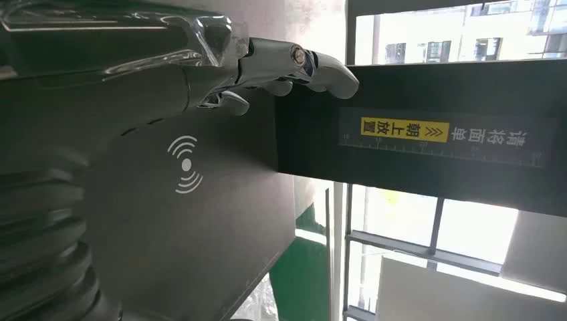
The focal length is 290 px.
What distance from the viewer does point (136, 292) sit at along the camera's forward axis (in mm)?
233

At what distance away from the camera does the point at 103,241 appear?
8.13 inches

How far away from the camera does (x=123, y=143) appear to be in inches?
8.43

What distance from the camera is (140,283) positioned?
0.236 metres

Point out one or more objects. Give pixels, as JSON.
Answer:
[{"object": "inbound machine", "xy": [201, 221]}]

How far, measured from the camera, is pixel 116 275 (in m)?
0.217
